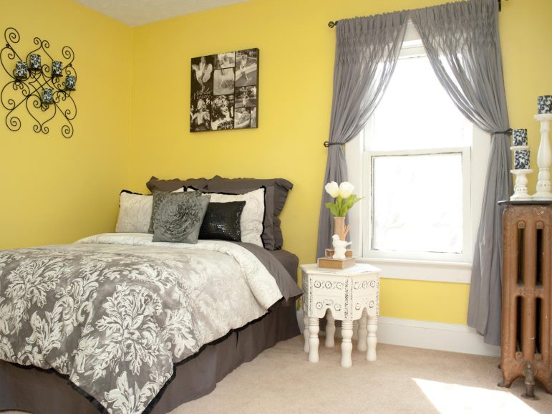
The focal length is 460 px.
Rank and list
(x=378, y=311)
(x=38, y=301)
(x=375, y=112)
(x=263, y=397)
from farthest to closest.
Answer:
(x=375, y=112) > (x=378, y=311) > (x=263, y=397) > (x=38, y=301)

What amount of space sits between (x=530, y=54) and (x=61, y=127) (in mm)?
3565

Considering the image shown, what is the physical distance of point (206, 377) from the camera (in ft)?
7.90

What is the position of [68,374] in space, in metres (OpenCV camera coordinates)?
(-0.82, 0.66, 1.81)

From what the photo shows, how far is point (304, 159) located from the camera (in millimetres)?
3749

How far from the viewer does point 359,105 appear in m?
3.48

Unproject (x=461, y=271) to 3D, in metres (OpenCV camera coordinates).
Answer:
(1.29, 0.45, 3.22)

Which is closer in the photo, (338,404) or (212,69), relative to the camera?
(338,404)

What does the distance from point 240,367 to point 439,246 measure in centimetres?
167

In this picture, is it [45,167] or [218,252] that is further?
[45,167]

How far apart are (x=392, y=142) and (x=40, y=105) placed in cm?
277

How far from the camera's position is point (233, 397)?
2.37 metres

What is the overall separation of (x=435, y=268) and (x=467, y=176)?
2.25ft

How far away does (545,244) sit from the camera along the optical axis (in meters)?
2.50

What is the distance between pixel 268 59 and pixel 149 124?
136cm

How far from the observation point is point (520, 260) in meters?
2.74

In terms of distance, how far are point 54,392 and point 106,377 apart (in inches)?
20.0

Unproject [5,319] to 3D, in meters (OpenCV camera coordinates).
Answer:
(-1.22, 0.51, 2.08)

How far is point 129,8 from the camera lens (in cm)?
411

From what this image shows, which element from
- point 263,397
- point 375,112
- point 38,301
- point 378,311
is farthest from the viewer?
point 375,112

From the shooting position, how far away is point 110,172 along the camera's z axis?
436 centimetres

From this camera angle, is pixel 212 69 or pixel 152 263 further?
pixel 212 69

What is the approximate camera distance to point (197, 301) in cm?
226
